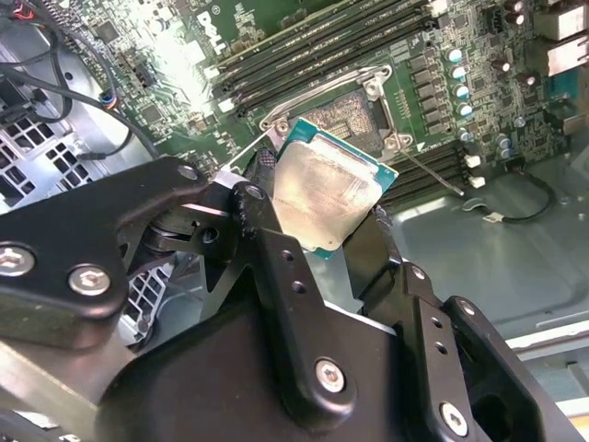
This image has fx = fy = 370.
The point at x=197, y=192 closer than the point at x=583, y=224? Yes.
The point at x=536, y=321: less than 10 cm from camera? No.
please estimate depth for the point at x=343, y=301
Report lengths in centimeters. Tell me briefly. Somewhere near 27.5 cm.
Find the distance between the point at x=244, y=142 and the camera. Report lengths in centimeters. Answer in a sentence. I'd estimate 28.6 cm.
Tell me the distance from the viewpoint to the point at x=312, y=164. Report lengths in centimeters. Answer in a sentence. I'd say 13.5 cm.
